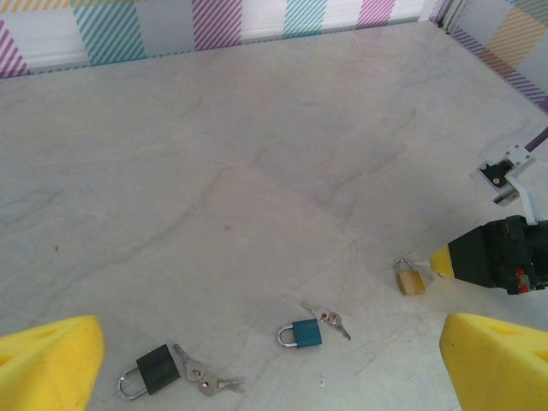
left or right to line up w/ the blue padlock near (303, 333)?
Right

left or right to line up w/ the black padlock near (154, 371)?
Left

Along the tool's pointing axis, how far past the tip is the blue padlock near (303, 333) in centimetres? A rough figure will do.
17cm

How much farther forward along the tool axis is the black padlock near (154, 371) than the fingertips in centimetres? A rough figure will do.
13cm

